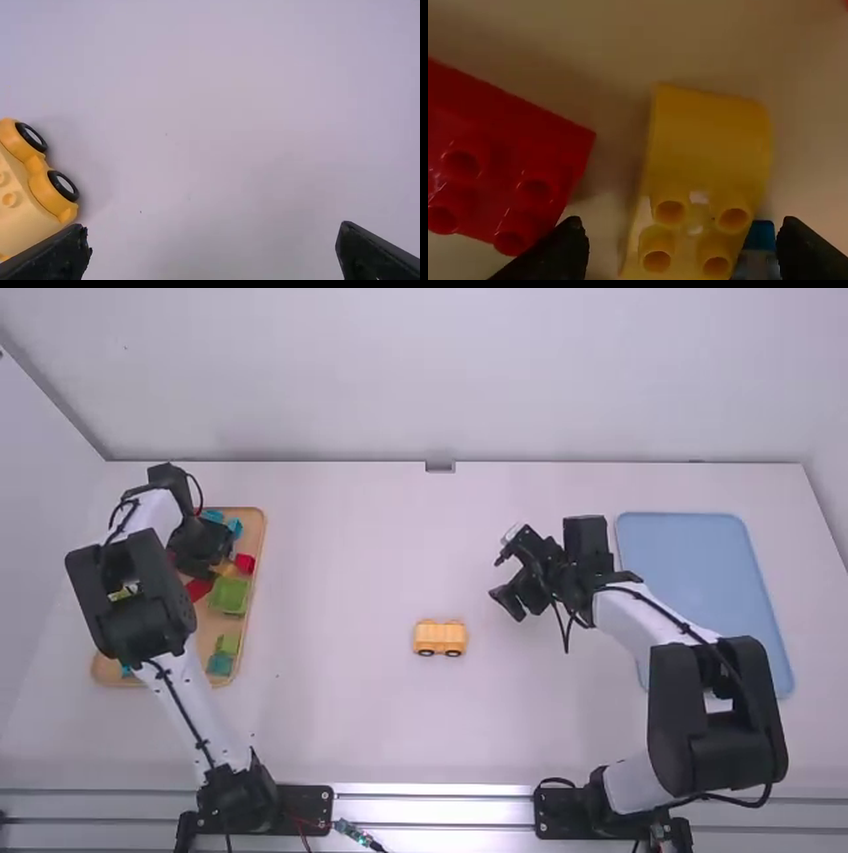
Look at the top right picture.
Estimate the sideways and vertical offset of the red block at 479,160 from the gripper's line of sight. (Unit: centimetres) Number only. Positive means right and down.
-4.5, -3.0
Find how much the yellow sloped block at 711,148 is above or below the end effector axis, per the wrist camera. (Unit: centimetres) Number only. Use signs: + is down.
-2.8
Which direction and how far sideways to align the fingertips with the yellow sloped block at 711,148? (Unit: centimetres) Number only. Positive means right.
0.7
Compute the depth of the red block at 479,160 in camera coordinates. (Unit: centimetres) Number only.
7.5
